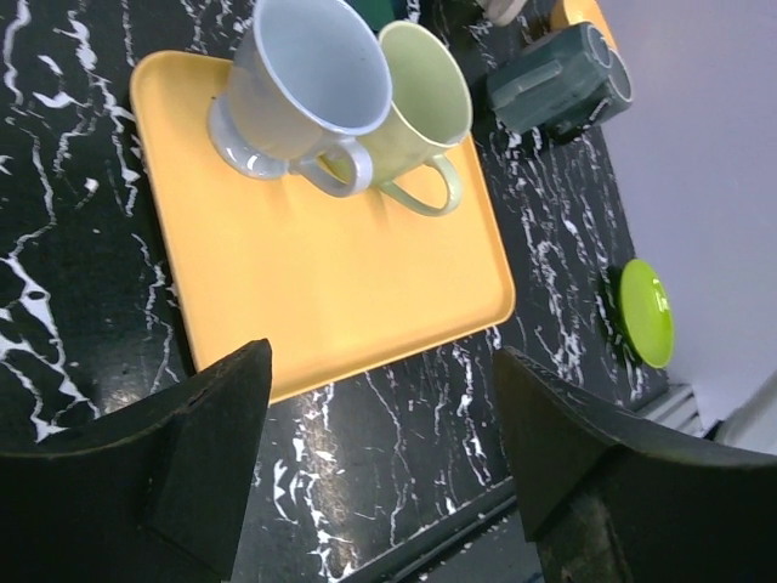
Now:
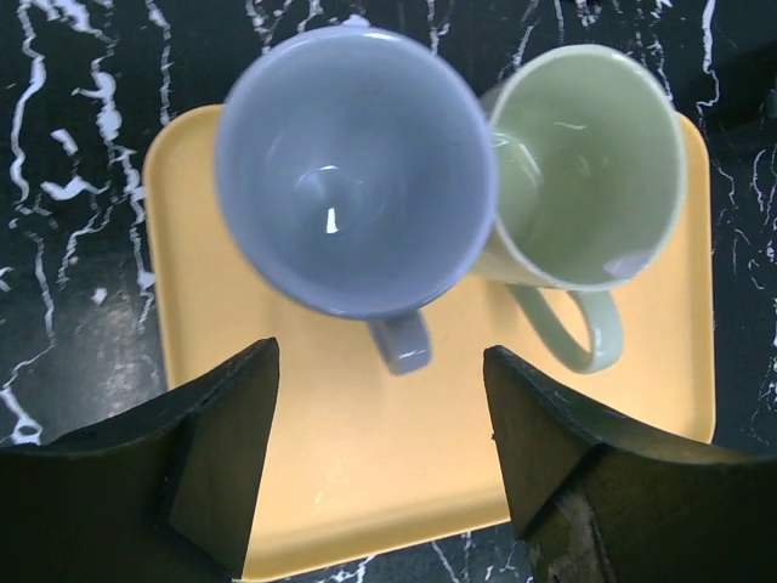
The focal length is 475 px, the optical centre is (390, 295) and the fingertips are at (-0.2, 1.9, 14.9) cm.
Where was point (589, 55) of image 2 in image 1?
[413, 27]
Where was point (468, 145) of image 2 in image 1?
[370, 58]
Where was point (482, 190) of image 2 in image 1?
[383, 84]
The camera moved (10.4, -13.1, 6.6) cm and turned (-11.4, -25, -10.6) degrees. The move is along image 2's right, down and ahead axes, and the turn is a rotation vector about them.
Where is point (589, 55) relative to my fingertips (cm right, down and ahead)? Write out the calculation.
Same point in image 1: (413, 27)
Lens distortion: small
Without the rotation = (413, 27) rotated by (11.4, 25, 10.6) degrees = (747, -145)
Parallax in y = -145 - 55 = -200 px
Pixels from centre = -145 - 295 = -440 px
Depth = (focal length × move down - pixels from centre × move ahead) / parallax = (475 × (-13.1) - (-440) × 6.6) / (-200) = (-6222.5 - (-2904)) / (-200) = -3318.5 / (-200) = 16.6 cm
Right of the camera ≈ 7.1 cm
Down from the camera ≈ -8.5 cm
Offset = (right, down, depth) - fingertips = (7.1, -8.5, 16.6) - (-0.2, 1.9, 14.9) = (7.3, -10.4, 1.7) cm
Between the fingers? no
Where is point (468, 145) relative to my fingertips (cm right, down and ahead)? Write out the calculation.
Same point in image 1: (370, 58)
Lens distortion: small
Without the rotation = (370, 58) rotated by (11.4, 25, 10.6) degrees = (670, -91)
Parallax in y = -91 - 145 = -236 px
Pixels from centre = -91 - 295 = -386 px
Depth = (focal length × move down - pixels from centre × move ahead) / parallax = (475 × (-13.1) - (-386) × 6.6) / (-236) = (-6222.5 - (-2547.6)) / (-236) = -3674.9 / (-236) = 15.6 cm
Right of the camera = (x - centre x) × depth / focal length = (468 - 390) × 15.6 / 475 = 2.6 cm
Down from the camera = (y - centre y) × depth / focal length = (145 - 295) × 15.6 / 475 = -4.9 cm
Offset = (right, down, depth) - fingertips = (2.6, -4.9, 15.6) - (-0.2, 1.9, 14.9) = (2.8, -6.8, 0.7) cm
Between the fingers? no
